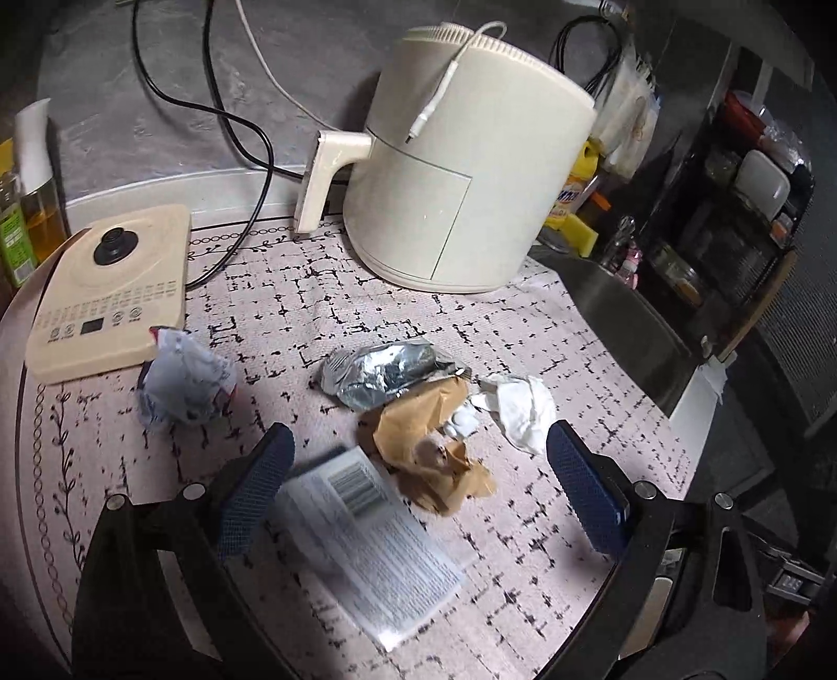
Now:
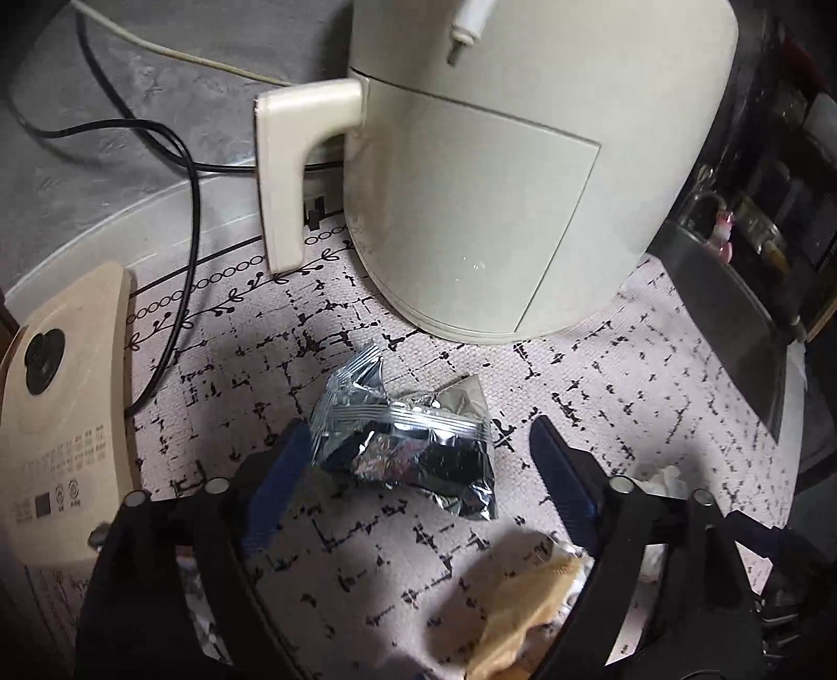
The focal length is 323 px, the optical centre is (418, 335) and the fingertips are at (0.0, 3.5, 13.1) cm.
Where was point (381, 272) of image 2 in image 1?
[361, 240]
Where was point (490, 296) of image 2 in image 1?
[416, 253]
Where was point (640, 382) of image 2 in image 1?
[521, 335]
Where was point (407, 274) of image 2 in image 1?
[374, 241]
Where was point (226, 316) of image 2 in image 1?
[260, 253]
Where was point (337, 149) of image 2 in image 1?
[347, 173]
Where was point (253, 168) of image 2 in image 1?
[289, 173]
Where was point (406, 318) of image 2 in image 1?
[370, 269]
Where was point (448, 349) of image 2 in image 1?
[392, 290]
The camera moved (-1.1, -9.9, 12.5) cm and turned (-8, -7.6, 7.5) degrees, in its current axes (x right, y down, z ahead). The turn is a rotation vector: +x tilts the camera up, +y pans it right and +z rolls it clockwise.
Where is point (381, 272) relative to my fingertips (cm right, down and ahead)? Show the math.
Same point in image 1: (361, 240)
Lens distortion: too large to triangulate
Depth by eye ≈ 18.1 cm
Right of the camera = (x - centre x) * depth / focal length = (381 - 418) * 18.1 / 323 = -2.1 cm
Down from the camera = (y - centre y) * depth / focal length = (272 - 335) * 18.1 / 323 = -3.5 cm
Offset = (right, down, depth) - fingertips = (-2.1, -3.5, 18.1) - (0.0, 3.5, 13.1) = (-2.1, -7.0, 5.0) cm
Between the fingers? no
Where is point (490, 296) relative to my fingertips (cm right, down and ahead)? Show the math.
Same point in image 1: (416, 253)
Lens distortion: small
With the camera's turn undone = (416, 253) rotated by (8, 7.6, -7.5) degrees = (446, 200)
Shift in y = 200 - 296 = -96 px
Pixels from centre = 200 - 335 = -135 px
Depth = (focal length * move down - pixels from centre * move ahead) / shift = (323 * (-9.9) - (-135) * 12.5) / (-96) = (-3197.7 - (-1687.5)) / (-96) = -1510.2 / (-96) = 15.7 cm
Right of the camera = (x - centre x) * depth / focal length = (490 - 418) * 15.7 / 323 = 3.5 cm
Down from the camera = (y - centre y) * depth / focal length = (296 - 335) * 15.7 / 323 = -1.9 cm
Offset = (right, down, depth) - fingertips = (3.5, -1.9, 15.7) - (0.0, 3.5, 13.1) = (3.5, -5.4, 2.6) cm
Between the fingers? no
